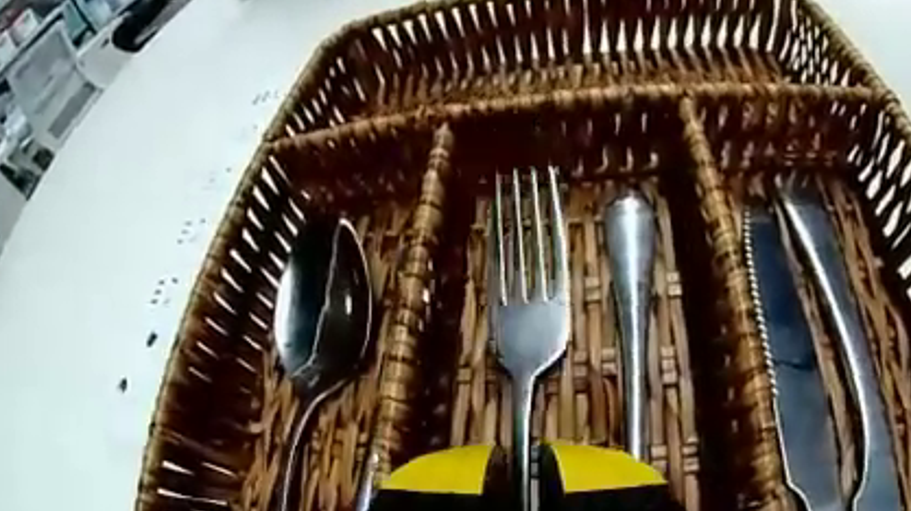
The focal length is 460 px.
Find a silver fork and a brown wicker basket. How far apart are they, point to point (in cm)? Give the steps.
Silver fork: at (531, 324), depth ≈ 13.9 cm
Brown wicker basket: at (695, 132), depth ≈ 13.0 cm
Difference across the image ≈ 7.7 cm
Depth difference = 13.9 − 13.0 = 0.9 cm
Straight-line distance = √(difference across the image² + depth difference²) = √(7.7² + 0.9²) = 7.8 cm
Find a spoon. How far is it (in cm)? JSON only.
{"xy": [322, 317], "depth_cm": 14.3}
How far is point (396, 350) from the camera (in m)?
0.108
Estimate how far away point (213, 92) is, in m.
0.348
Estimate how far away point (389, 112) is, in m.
0.238
